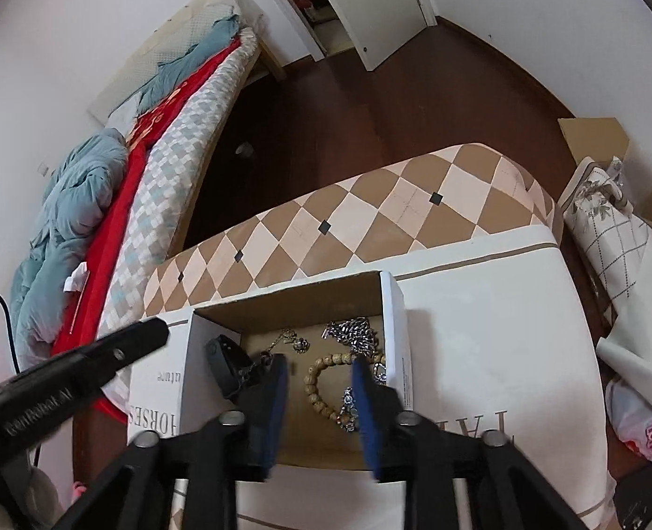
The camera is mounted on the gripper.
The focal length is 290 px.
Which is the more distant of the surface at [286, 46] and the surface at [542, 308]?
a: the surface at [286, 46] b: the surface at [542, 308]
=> a: the surface at [286, 46]
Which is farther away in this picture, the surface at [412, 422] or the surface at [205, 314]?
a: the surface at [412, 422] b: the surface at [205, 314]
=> b: the surface at [205, 314]
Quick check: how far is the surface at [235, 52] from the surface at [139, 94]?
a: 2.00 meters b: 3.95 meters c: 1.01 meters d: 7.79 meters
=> c: 1.01 meters
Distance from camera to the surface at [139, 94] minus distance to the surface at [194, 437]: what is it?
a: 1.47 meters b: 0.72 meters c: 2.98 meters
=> a: 1.47 meters
